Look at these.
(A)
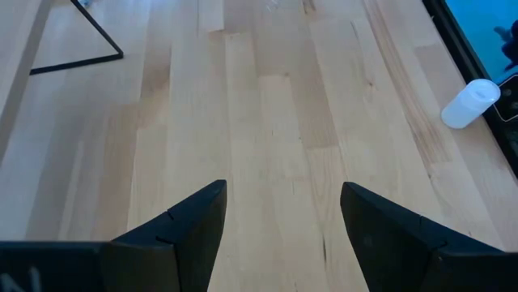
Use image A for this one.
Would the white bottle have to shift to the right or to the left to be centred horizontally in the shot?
Left
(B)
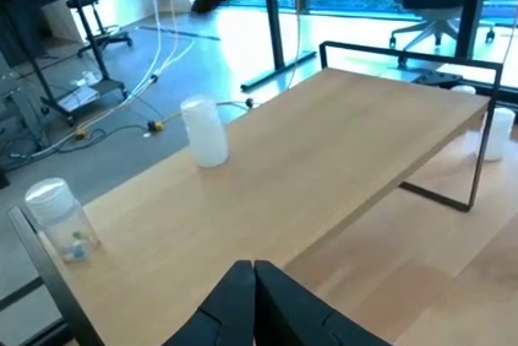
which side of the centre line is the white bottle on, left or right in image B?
Left
